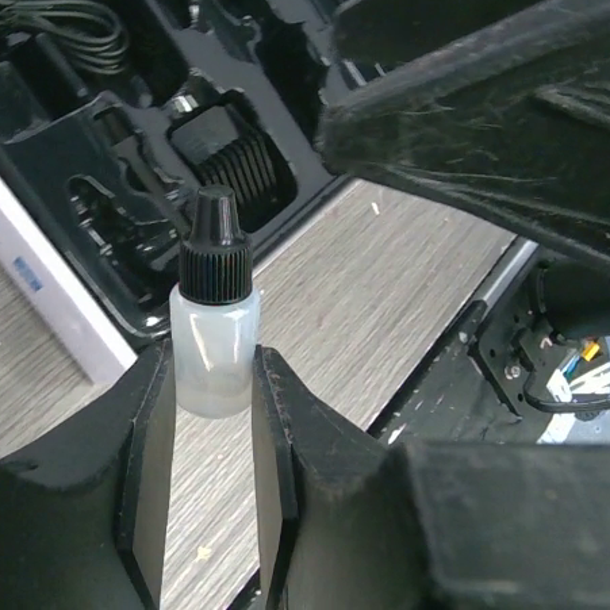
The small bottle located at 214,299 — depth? Roughly 12.2cm from the viewpoint.
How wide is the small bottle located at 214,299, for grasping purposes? Close to 2.0cm.
